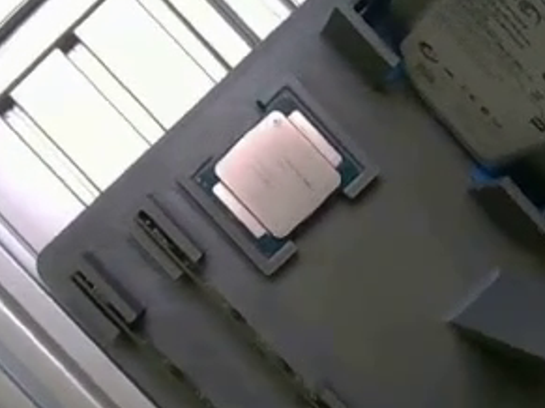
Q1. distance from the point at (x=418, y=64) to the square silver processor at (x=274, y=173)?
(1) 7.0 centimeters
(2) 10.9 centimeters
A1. 1

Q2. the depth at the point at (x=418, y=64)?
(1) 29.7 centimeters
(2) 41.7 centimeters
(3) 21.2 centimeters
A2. 1

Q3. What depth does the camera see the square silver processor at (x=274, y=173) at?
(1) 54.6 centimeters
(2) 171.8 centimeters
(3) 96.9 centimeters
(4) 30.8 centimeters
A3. 4

